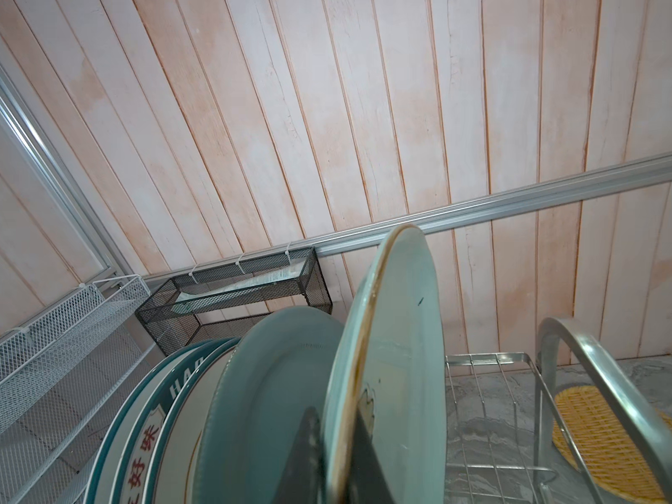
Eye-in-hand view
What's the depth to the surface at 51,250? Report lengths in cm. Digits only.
53.2

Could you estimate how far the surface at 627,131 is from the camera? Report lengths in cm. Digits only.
44.2

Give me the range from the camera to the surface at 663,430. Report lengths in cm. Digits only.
13.3

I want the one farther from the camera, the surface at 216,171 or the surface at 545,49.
surface at 216,171

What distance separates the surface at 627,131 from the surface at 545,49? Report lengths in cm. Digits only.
17.6

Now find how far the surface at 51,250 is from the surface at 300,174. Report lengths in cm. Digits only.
49.6

